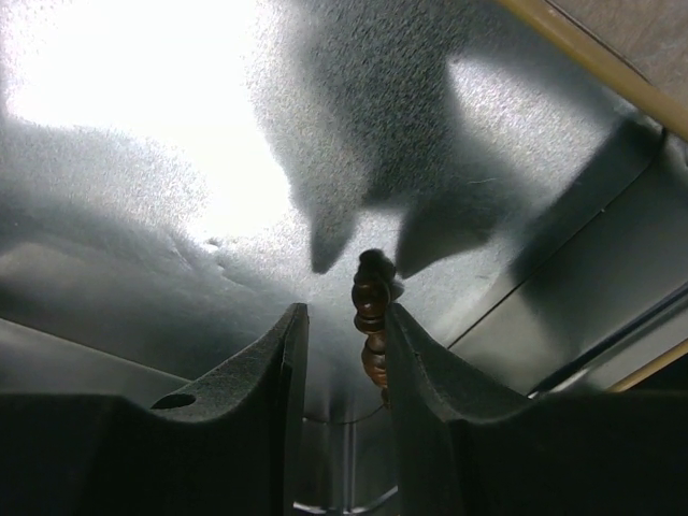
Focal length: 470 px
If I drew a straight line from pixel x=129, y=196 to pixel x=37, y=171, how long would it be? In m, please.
0.027 m.
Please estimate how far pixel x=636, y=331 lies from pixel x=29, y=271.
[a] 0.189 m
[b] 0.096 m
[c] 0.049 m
a
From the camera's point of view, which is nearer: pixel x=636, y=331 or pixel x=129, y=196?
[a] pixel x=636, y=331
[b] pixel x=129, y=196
a
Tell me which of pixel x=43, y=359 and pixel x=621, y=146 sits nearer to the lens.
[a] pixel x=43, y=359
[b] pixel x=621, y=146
b
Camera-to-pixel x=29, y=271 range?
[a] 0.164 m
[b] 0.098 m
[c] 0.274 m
a
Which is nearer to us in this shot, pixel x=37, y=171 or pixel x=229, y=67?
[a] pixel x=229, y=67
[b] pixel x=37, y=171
a
